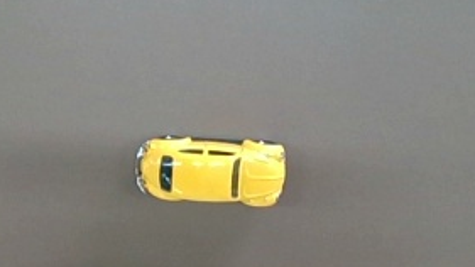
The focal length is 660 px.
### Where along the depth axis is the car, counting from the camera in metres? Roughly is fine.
about 0.47 m

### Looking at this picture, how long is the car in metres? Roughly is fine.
about 0.11 m

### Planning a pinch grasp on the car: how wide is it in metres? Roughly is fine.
about 0.04 m

